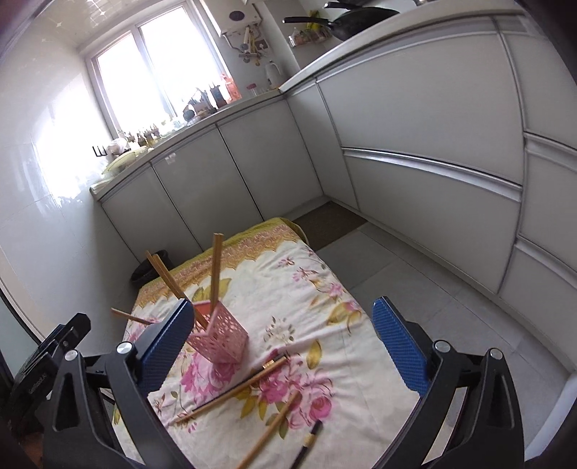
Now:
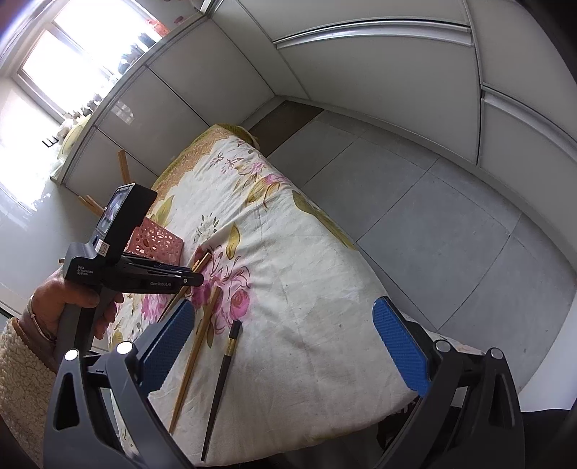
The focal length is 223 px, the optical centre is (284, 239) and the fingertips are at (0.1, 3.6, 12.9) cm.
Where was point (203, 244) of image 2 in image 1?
[280, 348]
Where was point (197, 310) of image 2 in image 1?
[268, 405]
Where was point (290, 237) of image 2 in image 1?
[373, 362]
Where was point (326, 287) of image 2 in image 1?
[402, 401]
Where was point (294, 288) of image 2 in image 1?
[376, 401]
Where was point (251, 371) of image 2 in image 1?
[329, 459]
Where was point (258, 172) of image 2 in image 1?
[338, 294]
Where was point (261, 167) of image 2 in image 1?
[340, 290]
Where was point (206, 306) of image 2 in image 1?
[280, 404]
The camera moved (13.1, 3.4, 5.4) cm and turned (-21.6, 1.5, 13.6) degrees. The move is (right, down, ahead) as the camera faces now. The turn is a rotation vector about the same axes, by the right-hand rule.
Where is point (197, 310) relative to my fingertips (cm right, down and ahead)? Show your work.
In image 1: (268, 405)
Lens distortion: too large to triangulate
Depth by eye ≈ 27.4 cm
Right of the camera ≈ -11.7 cm
Down from the camera ≈ 9.6 cm
From the fingertips = (right, down, depth) - fingertips = (-11.7, 9.6, 27.4) - (0.1, 3.6, 12.9) = (-11.8, 6.0, 14.5) cm
Between the fingers? no
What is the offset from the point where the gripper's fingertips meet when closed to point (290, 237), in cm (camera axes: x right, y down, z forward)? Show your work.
In image 1: (373, 362)
Lens distortion: too large to triangulate
Depth by eye ≈ 24.1 cm
Right of the camera = (x - centre x) * depth / focal length = (290 - 284) * 24.1 / 223 = 0.6 cm
Down from the camera = (y - centre y) * depth / focal length = (237 - 239) * 24.1 / 223 = -0.2 cm
From the fingertips = (right, down, depth) - fingertips = (0.6, -0.2, 24.1) - (0.1, 3.6, 12.9) = (0.5, -3.8, 11.2) cm
Between the fingers? no
